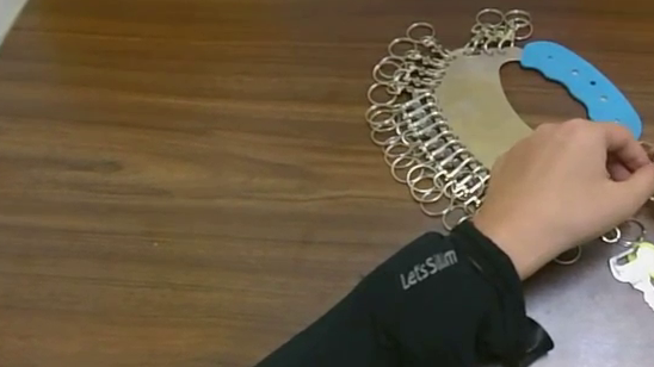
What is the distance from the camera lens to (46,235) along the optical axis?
0.468 meters

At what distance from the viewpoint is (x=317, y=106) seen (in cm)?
47.8

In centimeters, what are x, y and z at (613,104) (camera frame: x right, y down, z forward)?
(20.9, -6.6, 42.2)

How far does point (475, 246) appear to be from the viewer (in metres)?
0.305

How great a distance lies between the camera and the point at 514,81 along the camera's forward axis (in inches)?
17.85

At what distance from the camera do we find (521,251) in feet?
0.985

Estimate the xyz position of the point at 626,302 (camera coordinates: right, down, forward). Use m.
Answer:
(0.185, 0.083, 0.354)

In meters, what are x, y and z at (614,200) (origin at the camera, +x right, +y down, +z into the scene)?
(0.154, 0.010, 0.308)

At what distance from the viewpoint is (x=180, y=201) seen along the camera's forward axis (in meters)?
0.460

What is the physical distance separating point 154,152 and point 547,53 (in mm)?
306

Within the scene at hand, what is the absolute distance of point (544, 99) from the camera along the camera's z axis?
43.9cm

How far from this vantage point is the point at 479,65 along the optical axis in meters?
0.466

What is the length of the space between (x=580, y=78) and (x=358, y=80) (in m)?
0.171

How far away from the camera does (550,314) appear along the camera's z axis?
14.19 inches
